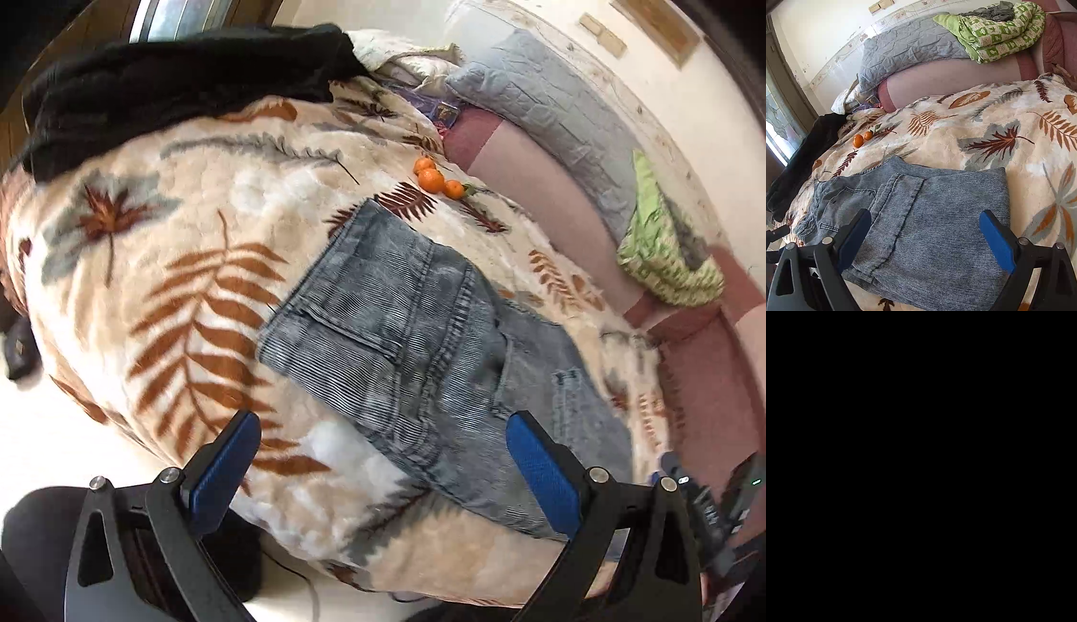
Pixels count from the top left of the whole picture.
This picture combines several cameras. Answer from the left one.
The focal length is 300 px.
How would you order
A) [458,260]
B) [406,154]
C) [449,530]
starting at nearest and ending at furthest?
[449,530]
[458,260]
[406,154]

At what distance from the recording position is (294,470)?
0.138m

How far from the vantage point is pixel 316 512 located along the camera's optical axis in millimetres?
134

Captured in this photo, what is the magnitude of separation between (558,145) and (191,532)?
807 millimetres

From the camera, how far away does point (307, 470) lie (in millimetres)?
141

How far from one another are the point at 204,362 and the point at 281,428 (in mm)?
56

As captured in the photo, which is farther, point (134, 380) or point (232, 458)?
point (134, 380)

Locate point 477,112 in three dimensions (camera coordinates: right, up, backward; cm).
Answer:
(23.4, 52.9, -54.9)

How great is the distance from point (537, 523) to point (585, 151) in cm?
73.5

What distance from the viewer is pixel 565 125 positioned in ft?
1.502

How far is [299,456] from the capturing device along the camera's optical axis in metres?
0.143

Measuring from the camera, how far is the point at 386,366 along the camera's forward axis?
0.482ft

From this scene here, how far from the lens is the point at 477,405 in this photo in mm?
168

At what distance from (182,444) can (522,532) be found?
23.7 cm

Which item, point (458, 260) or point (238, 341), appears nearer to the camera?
point (238, 341)

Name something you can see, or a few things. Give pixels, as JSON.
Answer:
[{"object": "black cloth", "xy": [182, 81]}]

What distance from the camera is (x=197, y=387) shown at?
133 millimetres

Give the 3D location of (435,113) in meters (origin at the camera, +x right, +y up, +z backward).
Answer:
(0.126, 0.516, -0.560)
